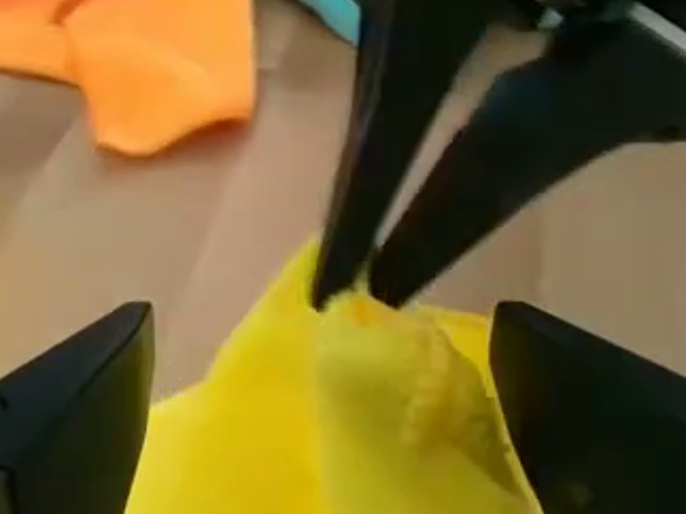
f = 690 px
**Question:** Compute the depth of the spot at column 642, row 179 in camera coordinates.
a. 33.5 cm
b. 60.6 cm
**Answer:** a

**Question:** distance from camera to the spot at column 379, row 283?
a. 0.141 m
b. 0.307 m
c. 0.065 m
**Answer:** a

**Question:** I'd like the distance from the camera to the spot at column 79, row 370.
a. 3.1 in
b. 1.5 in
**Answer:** a

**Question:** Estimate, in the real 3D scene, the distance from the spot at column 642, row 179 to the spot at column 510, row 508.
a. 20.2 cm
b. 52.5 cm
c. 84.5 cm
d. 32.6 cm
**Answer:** a

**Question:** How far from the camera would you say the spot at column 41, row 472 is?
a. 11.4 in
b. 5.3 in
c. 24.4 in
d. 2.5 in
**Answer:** d

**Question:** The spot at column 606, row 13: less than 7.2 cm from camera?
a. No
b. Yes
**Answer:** a

